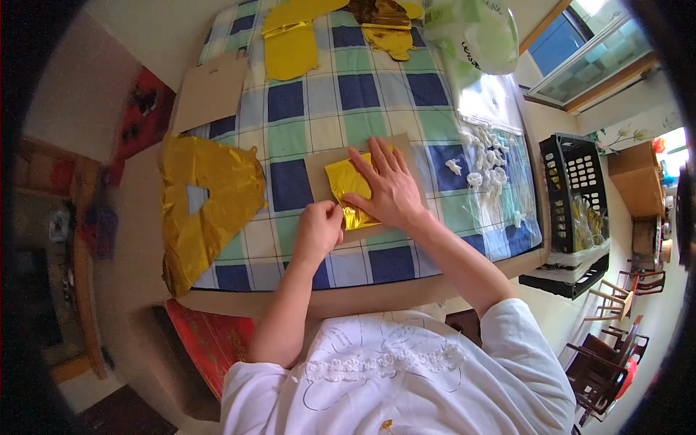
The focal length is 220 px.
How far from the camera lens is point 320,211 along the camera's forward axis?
0.322 metres

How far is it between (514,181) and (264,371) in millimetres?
593

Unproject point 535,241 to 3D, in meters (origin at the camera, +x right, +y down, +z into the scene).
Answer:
(0.417, 0.060, 0.383)

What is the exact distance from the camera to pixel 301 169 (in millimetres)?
379

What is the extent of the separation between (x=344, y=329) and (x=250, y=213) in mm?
255

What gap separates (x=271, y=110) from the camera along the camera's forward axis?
1.261ft

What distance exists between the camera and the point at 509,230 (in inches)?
15.24

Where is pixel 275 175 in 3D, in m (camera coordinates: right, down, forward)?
(-0.140, -0.072, 0.377)

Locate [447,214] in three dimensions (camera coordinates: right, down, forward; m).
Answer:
(0.171, -0.002, 0.384)

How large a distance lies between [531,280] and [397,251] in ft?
1.685

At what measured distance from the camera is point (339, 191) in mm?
370

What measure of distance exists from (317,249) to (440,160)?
0.277 meters

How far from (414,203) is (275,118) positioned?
30.2 centimetres

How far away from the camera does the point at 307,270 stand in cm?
29.3

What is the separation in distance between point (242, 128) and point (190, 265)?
29.9cm

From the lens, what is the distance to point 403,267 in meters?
0.372

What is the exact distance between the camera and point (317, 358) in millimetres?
240

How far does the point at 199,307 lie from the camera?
0.370 meters
